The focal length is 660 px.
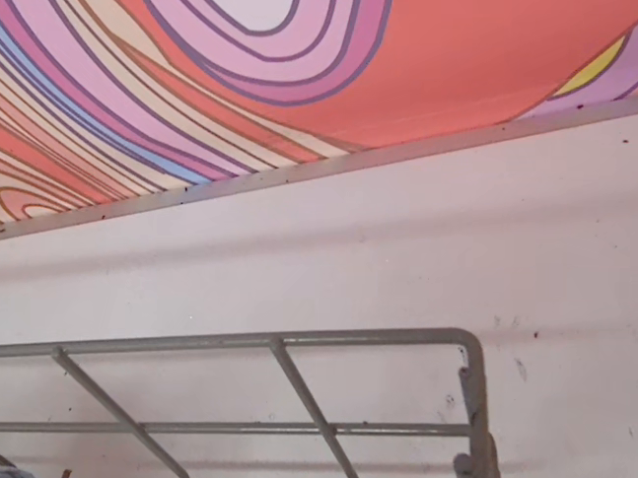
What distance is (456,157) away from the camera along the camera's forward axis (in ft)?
1.555

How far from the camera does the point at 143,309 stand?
0.467 meters

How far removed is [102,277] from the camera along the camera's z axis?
50.0 cm

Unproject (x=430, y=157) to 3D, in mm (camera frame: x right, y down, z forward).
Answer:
(77, -55, 495)

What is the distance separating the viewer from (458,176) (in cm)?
46.3

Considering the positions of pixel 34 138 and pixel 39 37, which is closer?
pixel 39 37

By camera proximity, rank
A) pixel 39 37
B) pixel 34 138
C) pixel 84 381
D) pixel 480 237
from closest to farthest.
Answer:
pixel 84 381 → pixel 480 237 → pixel 39 37 → pixel 34 138

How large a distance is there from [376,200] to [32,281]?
28.4 cm

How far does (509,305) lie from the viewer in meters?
0.393

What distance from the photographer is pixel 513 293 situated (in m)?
0.397

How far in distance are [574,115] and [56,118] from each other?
0.389 meters

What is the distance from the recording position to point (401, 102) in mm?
496

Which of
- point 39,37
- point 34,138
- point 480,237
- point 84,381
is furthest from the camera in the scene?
point 34,138

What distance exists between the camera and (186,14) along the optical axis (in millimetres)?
451

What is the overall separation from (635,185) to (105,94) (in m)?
0.369

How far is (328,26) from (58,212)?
0.300m

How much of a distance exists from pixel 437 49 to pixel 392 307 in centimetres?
17.2

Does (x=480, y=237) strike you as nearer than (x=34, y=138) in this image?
Yes

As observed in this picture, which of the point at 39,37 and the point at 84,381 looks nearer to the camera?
the point at 84,381

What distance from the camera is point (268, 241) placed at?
1.553 feet

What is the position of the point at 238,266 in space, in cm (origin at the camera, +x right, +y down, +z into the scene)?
(-6.1, 1.9, 46.8)

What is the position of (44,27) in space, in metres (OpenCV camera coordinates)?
(-0.199, -0.142, 0.459)

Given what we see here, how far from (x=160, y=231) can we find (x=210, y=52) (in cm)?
13.5
